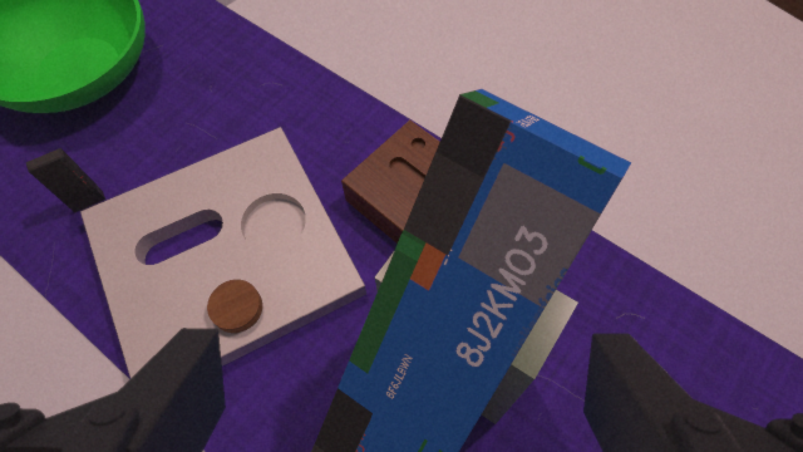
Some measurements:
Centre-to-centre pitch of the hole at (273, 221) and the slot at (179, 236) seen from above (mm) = 58 millimeters
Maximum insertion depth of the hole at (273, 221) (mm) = 7 millimeters
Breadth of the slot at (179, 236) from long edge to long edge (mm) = 23 millimeters
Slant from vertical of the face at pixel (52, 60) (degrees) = 89°
